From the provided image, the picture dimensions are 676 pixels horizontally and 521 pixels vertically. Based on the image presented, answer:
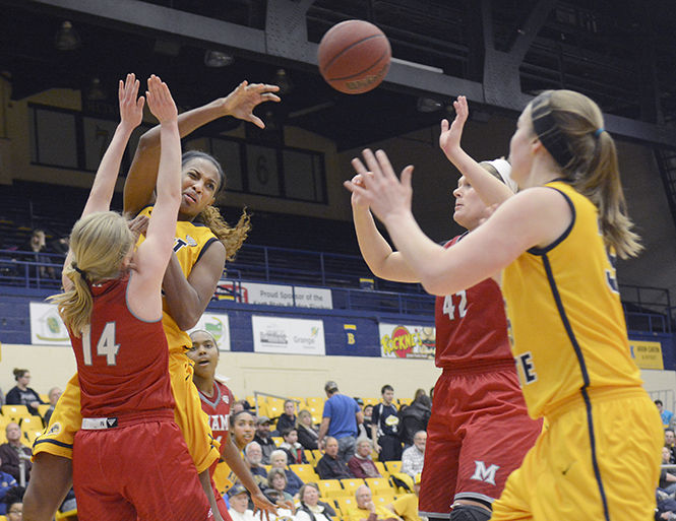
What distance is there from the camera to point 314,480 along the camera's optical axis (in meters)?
12.5

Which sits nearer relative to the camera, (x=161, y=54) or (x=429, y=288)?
(x=429, y=288)

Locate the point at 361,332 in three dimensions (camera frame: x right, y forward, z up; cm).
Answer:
(46, 1906, -141)

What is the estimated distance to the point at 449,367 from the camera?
405 centimetres

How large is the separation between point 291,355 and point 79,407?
1423 centimetres

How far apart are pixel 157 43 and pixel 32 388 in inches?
250

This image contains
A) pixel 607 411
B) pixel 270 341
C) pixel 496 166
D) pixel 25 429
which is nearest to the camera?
pixel 607 411

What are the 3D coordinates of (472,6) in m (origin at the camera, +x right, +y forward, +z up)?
(2.23, 16.17, 4.23)

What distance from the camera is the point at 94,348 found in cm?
344

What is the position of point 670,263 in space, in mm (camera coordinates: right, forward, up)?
(8176, 23922, -75)

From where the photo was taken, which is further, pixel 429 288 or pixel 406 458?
pixel 406 458

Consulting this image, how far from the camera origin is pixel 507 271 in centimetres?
269

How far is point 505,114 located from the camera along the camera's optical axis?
1683 cm

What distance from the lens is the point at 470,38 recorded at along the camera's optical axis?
53.8 ft

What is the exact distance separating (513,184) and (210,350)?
2.01m

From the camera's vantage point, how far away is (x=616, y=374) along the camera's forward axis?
253cm

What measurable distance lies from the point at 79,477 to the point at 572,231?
2001mm

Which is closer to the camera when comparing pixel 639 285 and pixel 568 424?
pixel 568 424

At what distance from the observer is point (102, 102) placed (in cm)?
2241

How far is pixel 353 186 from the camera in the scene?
9.52ft

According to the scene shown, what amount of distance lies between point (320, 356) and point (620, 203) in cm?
1570

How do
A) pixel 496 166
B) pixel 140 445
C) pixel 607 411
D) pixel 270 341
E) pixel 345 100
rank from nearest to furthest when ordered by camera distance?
1. pixel 607 411
2. pixel 140 445
3. pixel 496 166
4. pixel 270 341
5. pixel 345 100

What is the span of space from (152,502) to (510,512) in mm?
1351
